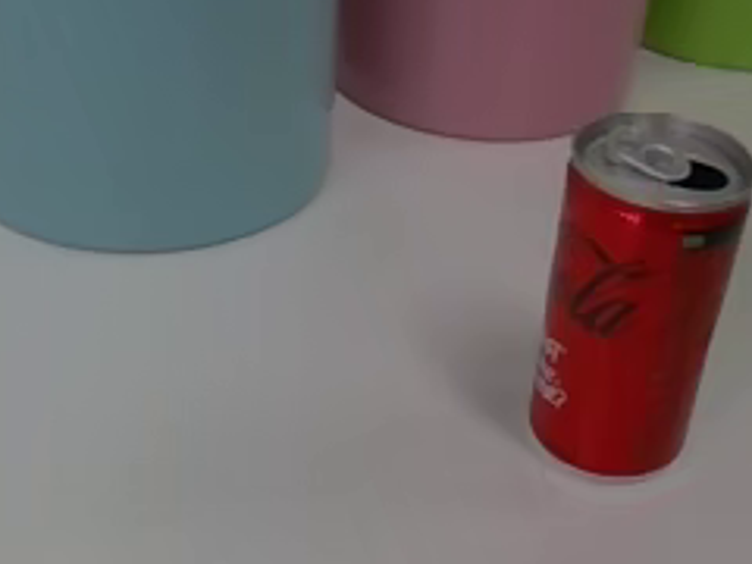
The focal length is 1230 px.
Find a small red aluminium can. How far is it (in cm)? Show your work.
Pixel: (634, 296)
Edge pixels: (591, 475), (674, 118)
Apparent size = sqrt((674 - 591)^2 + (475 - 118)^2) = 367 px
Actual size ≈ 11.1 cm
Depth = focal length * actual size / apparent size = 1230 * 11.1 / 367 = 37.2 cm
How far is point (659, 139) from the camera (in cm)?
35.4
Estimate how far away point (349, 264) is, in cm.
47.7
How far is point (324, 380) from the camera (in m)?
0.421
